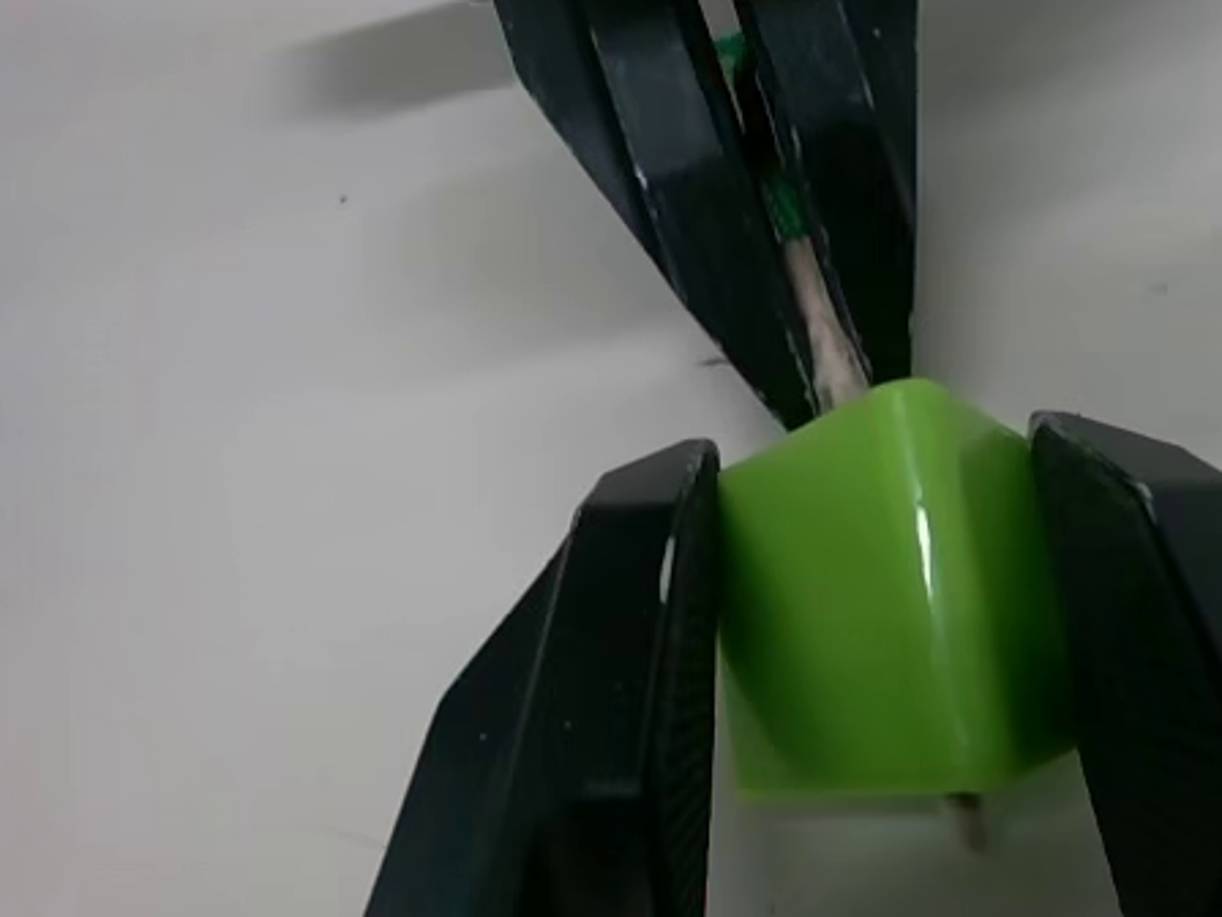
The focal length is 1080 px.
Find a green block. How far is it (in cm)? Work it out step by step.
Pixel: (893, 639)
Edges: (873, 391), (904, 791)
Size in the image = √((904 − 873)² + (791 − 391)²) = 401 px
True size ≈ 3.0 cm
Depth = focal length × true size ÷ size in the image = 1080 × 3.0 ÷ 401 = 8.1 cm
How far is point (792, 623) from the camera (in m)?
0.087
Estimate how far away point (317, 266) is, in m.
0.124
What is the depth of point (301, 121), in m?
0.134
